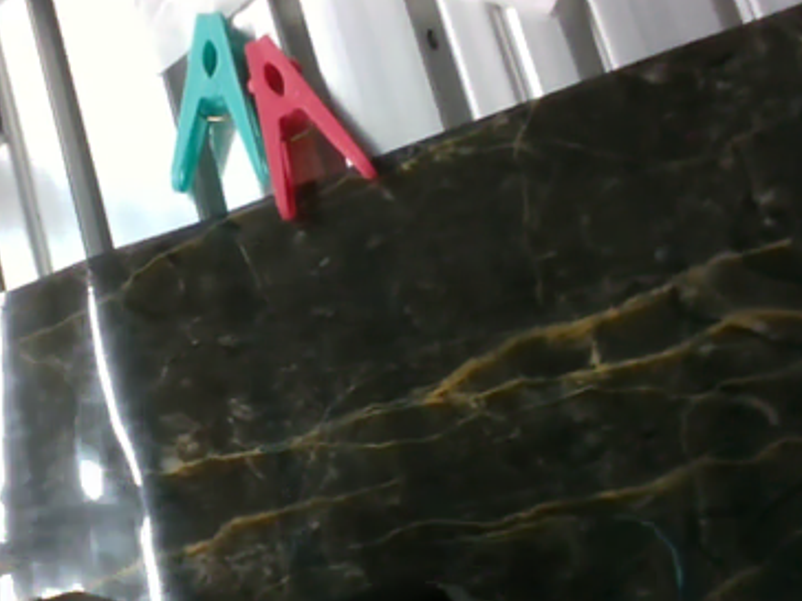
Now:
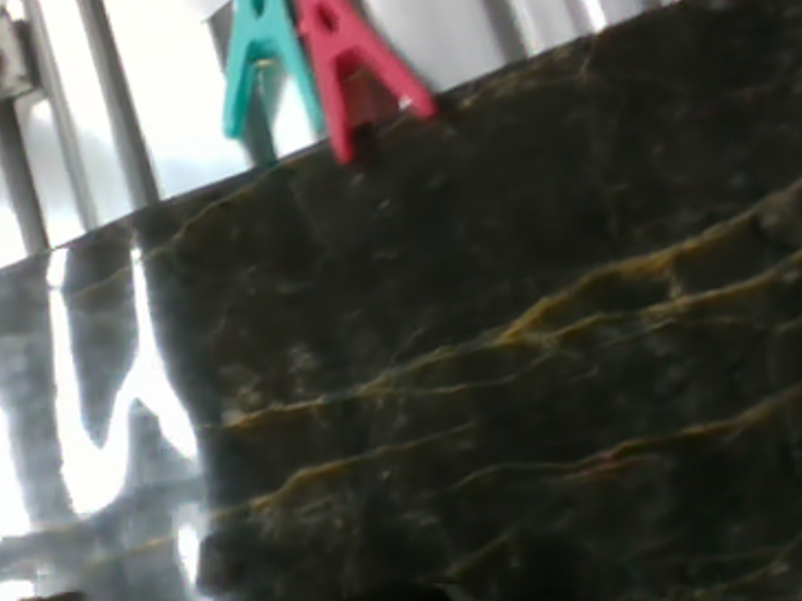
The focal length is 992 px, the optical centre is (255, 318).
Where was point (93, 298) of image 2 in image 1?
[42, 343]
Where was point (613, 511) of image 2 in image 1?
[530, 570]
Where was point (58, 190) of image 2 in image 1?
[15, 233]
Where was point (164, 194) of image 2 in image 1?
[116, 243]
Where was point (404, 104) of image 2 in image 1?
[347, 164]
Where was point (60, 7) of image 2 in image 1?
[21, 55]
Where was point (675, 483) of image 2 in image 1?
[590, 545]
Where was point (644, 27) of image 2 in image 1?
[580, 97]
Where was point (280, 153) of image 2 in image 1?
[228, 206]
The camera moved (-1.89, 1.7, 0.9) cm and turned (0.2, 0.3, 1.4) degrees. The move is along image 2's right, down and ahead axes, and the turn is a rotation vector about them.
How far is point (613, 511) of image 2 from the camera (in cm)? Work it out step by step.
Same point in image 1: (530, 570)
Lens distortion: small
With the camera's turn undone = (530, 570) rotated by (-0.2, -0.3, -1.4) degrees = (531, 567)
Disparity in x = 531 - 613 = -82 px
Pixels from centre = 531 - 255 = 276 px
Depth = (focal length · move right - pixels from centre · move ahead) / disparity = (992 · (-1.89) - 276 · 0.9) / (-82) = (-1874.88 - 248.4) / (-82) = -2123.28 / (-82) = 25.9 cm
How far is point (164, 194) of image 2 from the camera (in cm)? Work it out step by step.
Same point in image 1: (116, 243)
Lens distortion: small
With the camera's turn undone = (116, 243) rotated by (-0.2, -0.3, -1.4) degrees = (109, 250)
Disparity in y = 250 - 194 = 56 px
Pixels from centre = 250 - 318 = -68 px
Depth = (focal length · move down - pixels from centre · move ahead) / disparity = (992 · 1.7 - (-68) · 0.9) / 56 = (1686.4 - (-61.2)) / 56 = 1747.6 / 56 = 31.2 cm
